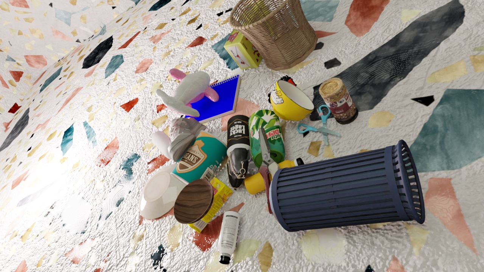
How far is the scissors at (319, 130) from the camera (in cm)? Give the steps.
Edges: (298, 132), (328, 107)
Actual span parallel to the image plane ≈ 9.6 cm
Span in the image = √((328 - 298)² + (132 - 107)²) = 39 px
Focal length ≈ 350 px
Depth = focal length · actual span / span in the image = 350 · 9.6 / 39 = 86.2 cm
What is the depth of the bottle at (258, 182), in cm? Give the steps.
Edges: (246, 188), (303, 161)
Actual span parallel to the image plane ≈ 14.7 cm
Span in the image = √((303 - 246)² + (188 - 161)²) = 63 px
Depth = focal length · actual span / span in the image = 350 · 14.7 / 63 = 81.7 cm
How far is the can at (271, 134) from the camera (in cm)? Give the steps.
Edges: (268, 109), (277, 163)
Actual span parallel to the image plane ≈ 13.7 cm
Span in the image = √((277 - 268)² + (163 - 109)²) = 55 px
Depth = focal length · actual span / span in the image = 350 · 13.7 / 55 = 87.2 cm
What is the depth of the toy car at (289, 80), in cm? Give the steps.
Edges: (268, 100), (295, 82)
Actual span parallel to the image plane ≈ 9.0 cm
Span in the image = √((295 - 268)² + (100 - 82)²) = 32 px
Depth = focal length · actual span / span in the image = 350 · 9.0 / 32 = 98.4 cm
